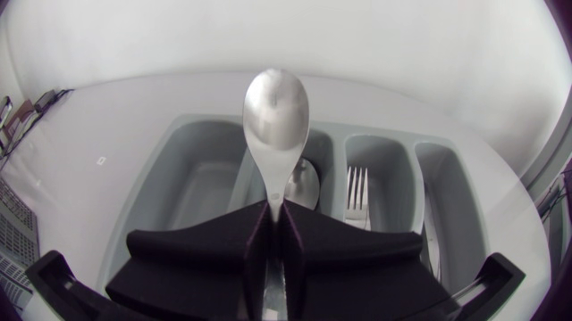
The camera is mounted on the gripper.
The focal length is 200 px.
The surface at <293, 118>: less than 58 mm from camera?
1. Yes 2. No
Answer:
2
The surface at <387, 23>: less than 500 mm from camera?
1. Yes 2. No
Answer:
1
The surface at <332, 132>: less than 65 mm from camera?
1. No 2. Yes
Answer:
1
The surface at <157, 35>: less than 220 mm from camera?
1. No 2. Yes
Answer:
1
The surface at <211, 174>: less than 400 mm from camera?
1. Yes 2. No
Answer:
1
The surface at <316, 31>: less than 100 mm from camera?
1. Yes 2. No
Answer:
2
